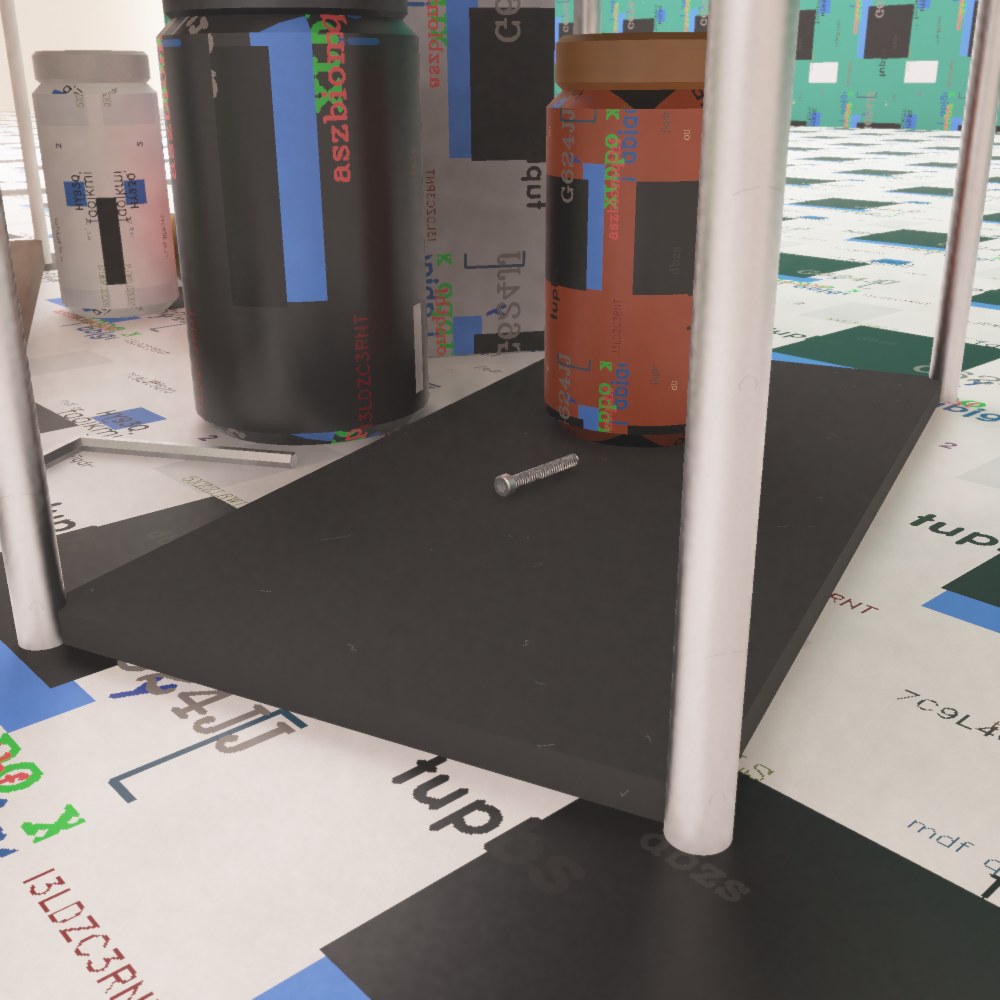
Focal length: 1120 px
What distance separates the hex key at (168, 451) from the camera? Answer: 14.6 in
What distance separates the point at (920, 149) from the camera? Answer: 74.4 in
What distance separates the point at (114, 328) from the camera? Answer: 22.3 in
